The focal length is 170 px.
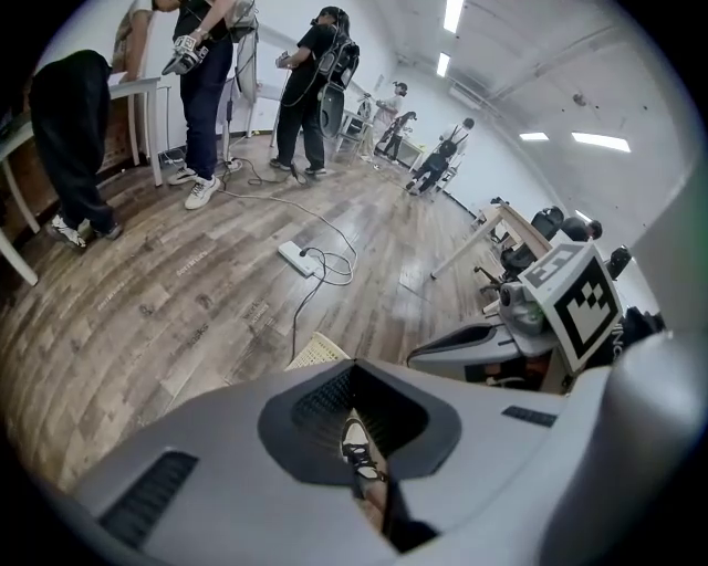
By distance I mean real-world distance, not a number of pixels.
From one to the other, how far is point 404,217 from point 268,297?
1758mm

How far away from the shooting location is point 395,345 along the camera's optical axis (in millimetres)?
777

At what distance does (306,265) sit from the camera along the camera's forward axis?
81.3 cm

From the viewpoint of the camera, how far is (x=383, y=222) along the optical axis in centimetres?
153.5

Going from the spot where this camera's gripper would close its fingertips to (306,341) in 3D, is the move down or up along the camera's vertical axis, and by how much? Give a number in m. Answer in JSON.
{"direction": "down", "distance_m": 0.191}

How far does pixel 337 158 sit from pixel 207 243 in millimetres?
2704

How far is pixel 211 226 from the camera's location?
734mm

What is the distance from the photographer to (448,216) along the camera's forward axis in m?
3.167

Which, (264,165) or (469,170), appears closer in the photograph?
(264,165)

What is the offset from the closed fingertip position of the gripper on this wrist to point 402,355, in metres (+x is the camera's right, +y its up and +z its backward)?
(0.231, -0.320, -0.648)

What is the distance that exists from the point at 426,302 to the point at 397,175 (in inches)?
148.79

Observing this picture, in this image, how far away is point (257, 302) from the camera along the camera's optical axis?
628 mm

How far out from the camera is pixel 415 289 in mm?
1107

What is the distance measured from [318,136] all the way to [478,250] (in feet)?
10.188

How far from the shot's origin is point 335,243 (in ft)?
3.465

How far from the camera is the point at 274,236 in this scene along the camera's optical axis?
0.884 metres

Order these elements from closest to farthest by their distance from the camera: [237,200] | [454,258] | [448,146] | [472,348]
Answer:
[472,348] < [237,200] < [454,258] < [448,146]

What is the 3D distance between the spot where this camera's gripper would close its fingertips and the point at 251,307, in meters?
0.650

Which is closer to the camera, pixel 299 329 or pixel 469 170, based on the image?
pixel 299 329

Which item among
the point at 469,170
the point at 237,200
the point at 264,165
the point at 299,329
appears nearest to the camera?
the point at 299,329

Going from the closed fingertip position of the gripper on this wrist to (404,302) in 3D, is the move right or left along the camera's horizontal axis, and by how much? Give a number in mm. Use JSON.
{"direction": "right", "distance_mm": 302}

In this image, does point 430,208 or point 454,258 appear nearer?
point 454,258

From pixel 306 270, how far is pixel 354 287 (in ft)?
0.883

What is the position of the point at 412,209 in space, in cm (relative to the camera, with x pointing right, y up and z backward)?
(84.6, 101.5, -222.4)

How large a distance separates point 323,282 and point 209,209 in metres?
0.857

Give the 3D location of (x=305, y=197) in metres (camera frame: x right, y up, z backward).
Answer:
(-0.397, 0.690, -1.281)

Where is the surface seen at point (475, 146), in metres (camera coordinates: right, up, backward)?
(3.644, 4.002, -3.505)
